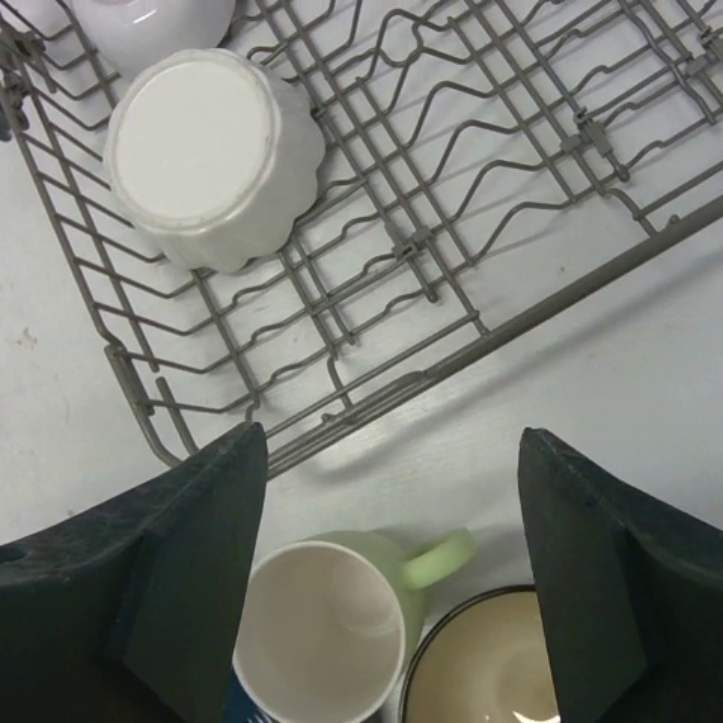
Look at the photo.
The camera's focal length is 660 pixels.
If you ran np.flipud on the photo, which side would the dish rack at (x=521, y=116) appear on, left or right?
Right.
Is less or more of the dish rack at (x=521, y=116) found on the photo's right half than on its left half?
More.
